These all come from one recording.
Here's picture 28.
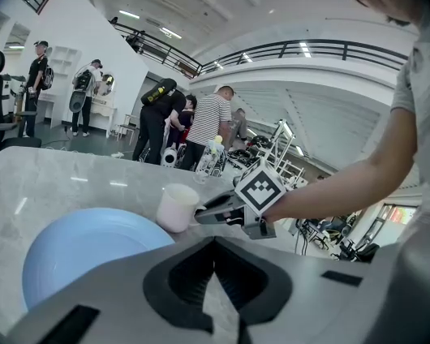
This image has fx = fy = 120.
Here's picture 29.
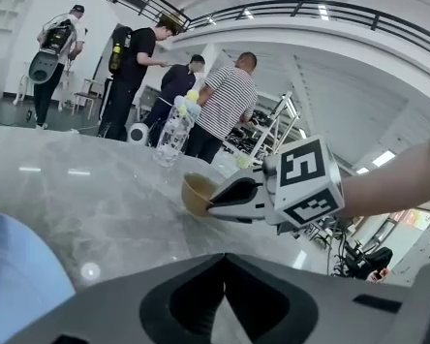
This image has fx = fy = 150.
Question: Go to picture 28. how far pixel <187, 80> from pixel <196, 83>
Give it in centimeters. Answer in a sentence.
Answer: It's about 62 cm.

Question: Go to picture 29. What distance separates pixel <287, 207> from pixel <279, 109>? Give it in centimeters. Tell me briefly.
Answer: Estimated: 181 cm.

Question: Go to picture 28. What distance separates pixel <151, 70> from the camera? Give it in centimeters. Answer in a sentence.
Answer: I'd estimate 334 cm.

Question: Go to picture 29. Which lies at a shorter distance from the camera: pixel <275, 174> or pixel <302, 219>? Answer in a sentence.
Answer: Pixel <302, 219> is in front.

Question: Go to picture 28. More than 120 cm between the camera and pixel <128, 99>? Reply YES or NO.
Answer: YES

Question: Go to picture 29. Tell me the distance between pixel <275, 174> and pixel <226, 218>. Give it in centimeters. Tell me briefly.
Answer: Around 10 cm, point to point.

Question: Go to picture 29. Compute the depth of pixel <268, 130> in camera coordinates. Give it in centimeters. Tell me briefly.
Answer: 168 cm or so.

